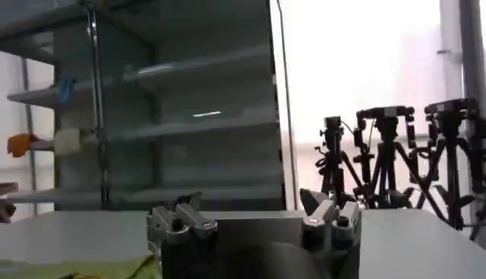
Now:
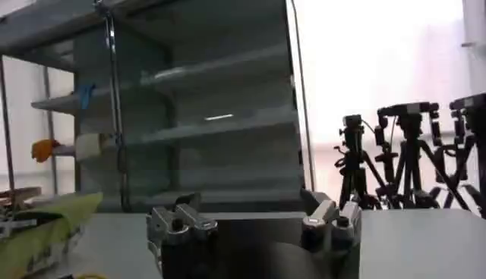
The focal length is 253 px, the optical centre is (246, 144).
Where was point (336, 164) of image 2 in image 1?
[317, 164]
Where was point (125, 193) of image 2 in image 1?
[106, 190]
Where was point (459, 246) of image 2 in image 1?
[414, 244]
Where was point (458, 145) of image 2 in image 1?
[431, 148]
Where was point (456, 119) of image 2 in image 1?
[429, 123]
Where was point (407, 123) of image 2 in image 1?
[384, 125]
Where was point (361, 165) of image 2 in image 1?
[339, 165]
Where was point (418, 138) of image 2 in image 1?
[394, 140]
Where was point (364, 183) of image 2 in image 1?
[342, 183]
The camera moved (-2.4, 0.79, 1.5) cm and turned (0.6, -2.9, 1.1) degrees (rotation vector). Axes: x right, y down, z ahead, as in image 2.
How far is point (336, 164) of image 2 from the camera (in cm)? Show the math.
Same point in image 1: (317, 164)
Lens distortion: small
Corrected for the turn = (317, 164) rotated by (-0.6, 2.9, -1.1) degrees = (331, 165)
Parallax in x = 331 − 336 = -5 px, too small to triangulate
Depth by eye ≈ 143.1 cm
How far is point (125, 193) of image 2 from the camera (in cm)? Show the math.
Same point in image 1: (106, 190)
Lens distortion: small
Corrected for the turn = (106, 190) rotated by (-0.6, 2.9, -1.1) degrees = (123, 194)
Parallax in x = 123 − 125 = -2 px, too small to triangulate
Depth by eye ≈ 135.3 cm
